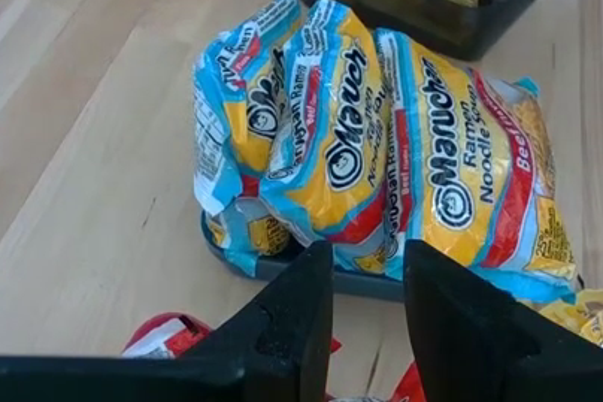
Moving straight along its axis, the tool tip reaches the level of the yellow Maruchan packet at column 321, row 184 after 3.3 inches.
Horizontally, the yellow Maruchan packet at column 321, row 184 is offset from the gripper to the left.
